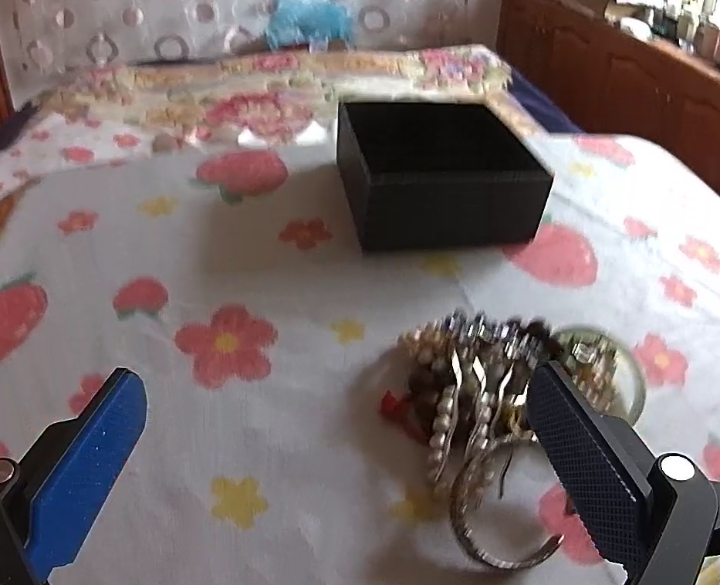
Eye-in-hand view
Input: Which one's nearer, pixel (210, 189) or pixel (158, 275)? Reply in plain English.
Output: Of pixel (158, 275) and pixel (210, 189), the one nearer the lens is pixel (158, 275).
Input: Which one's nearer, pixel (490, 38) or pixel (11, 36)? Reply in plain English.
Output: Of pixel (11, 36) and pixel (490, 38), the one nearer the lens is pixel (11, 36).
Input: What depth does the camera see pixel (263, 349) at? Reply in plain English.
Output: In this image, the depth of pixel (263, 349) is roughly 9.7 in.
